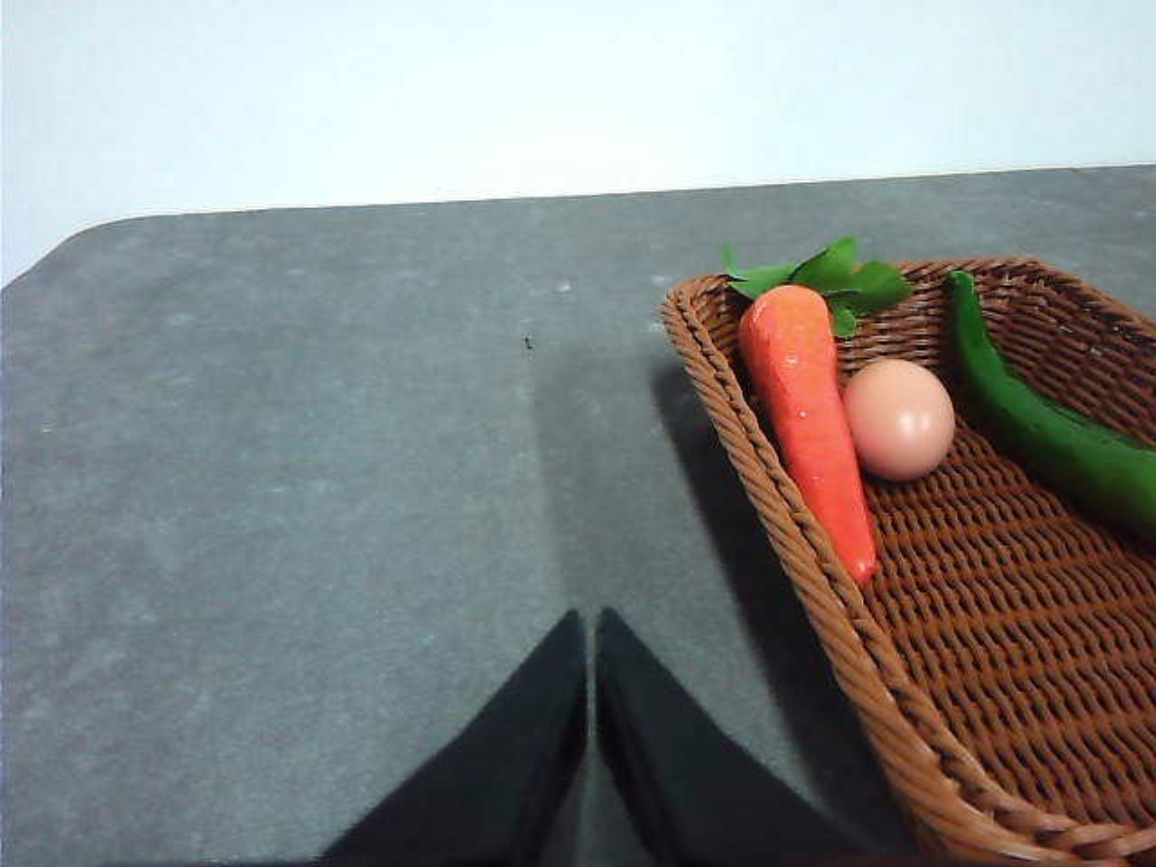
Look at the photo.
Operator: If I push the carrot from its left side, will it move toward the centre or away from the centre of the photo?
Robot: away from the centre
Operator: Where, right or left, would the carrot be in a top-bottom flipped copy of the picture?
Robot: right
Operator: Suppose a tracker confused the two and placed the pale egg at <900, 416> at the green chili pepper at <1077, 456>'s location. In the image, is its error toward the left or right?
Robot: right
